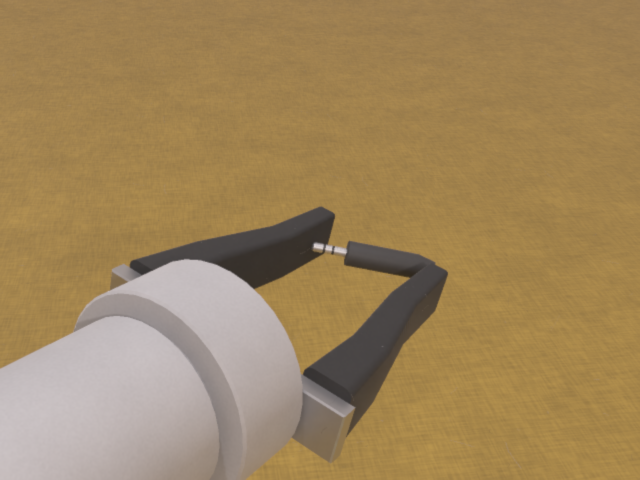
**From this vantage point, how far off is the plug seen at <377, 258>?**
It's roughly 12.4 inches from the lens.

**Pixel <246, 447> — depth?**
The depth is 8.1 inches.

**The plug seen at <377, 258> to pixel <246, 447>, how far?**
About 4.9 inches, straight-line.

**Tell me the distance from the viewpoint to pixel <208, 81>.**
Close to 48.2 inches.

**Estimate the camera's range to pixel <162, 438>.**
Approximately 7.5 inches.

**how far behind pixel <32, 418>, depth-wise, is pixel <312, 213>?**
By about 5.8 inches.

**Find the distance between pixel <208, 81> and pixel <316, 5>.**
Close to 23.0 inches.

